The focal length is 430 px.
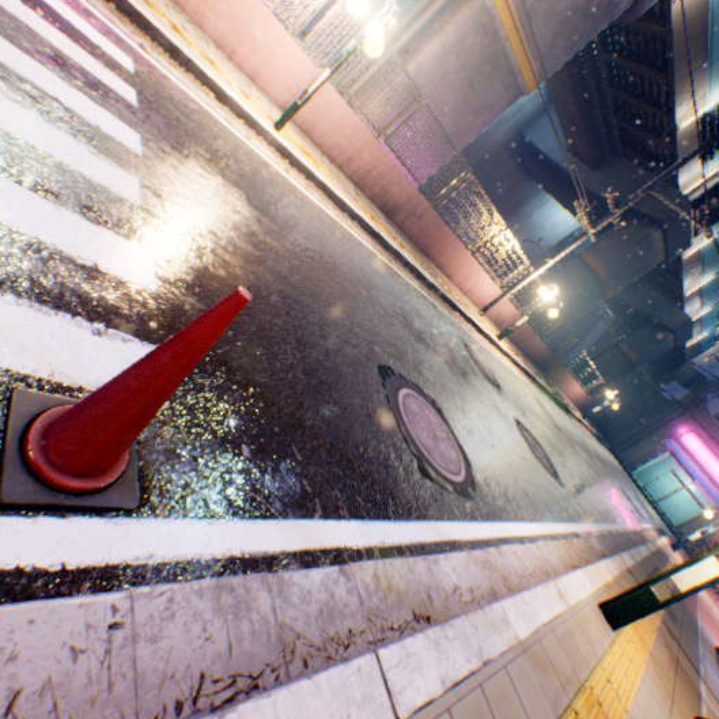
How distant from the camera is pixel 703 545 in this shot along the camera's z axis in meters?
28.4

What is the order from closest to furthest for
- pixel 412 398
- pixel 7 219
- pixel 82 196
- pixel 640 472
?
1. pixel 7 219
2. pixel 82 196
3. pixel 412 398
4. pixel 640 472

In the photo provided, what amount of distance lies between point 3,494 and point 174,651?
2.19ft

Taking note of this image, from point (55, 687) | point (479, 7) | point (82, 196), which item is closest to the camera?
point (55, 687)

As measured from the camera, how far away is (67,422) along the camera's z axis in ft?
4.55

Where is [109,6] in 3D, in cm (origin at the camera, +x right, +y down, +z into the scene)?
(-267, -379, 454)

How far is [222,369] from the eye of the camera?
7.84 ft

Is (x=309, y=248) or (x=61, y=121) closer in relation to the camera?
(x=61, y=121)

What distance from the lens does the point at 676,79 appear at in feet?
42.5

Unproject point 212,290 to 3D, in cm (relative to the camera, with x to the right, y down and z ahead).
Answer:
(-92, -45, 279)

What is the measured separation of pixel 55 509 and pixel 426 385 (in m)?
4.18

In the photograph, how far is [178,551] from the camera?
1601 millimetres

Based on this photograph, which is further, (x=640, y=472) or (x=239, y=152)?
(x=640, y=472)

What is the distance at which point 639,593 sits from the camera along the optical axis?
4161mm

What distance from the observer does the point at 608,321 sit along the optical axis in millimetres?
48304

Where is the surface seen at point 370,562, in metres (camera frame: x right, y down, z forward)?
(0.06, 1.05, 2.36)

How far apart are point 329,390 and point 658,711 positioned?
4.02 m

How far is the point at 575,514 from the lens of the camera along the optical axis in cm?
742

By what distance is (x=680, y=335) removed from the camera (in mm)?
28995

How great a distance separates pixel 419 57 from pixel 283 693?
11.4 meters

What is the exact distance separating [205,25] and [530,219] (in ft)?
89.1

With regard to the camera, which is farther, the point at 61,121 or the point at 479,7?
the point at 479,7

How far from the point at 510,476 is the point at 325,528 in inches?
159
